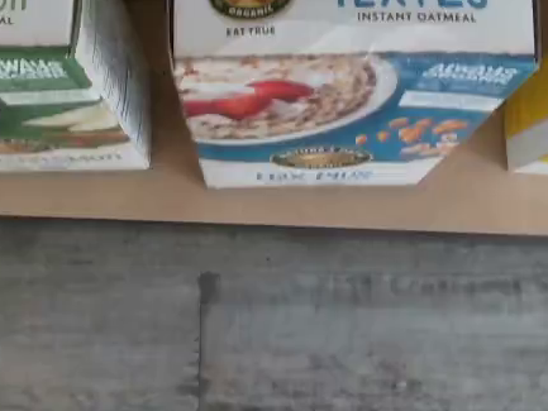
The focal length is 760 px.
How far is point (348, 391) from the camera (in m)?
0.519
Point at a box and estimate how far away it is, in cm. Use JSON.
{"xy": [354, 30], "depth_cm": 25.8}
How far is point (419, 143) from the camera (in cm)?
35.4
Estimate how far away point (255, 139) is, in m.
0.347
